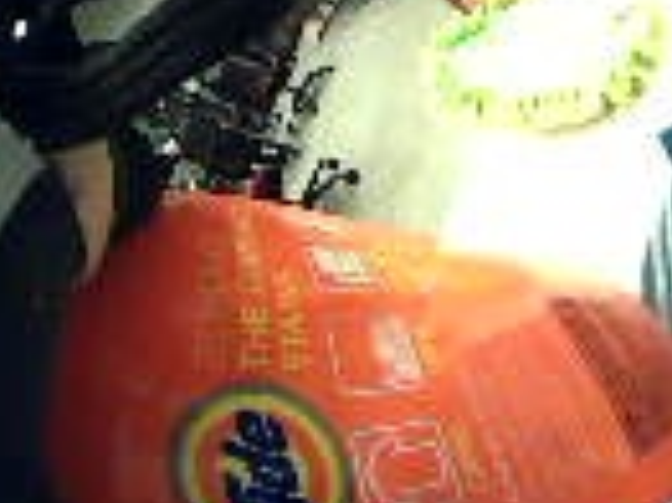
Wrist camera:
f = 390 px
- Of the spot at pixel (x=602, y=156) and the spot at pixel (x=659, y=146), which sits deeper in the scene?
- the spot at pixel (x=602, y=156)
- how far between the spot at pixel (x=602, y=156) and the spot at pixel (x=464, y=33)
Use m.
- about 0.142 m
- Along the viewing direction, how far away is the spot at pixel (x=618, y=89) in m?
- about 0.176 m
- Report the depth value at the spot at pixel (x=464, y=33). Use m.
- about 0.249 m
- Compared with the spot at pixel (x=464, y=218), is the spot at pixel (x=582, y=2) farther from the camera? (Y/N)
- N
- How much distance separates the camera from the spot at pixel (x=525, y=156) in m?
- about 0.259 m
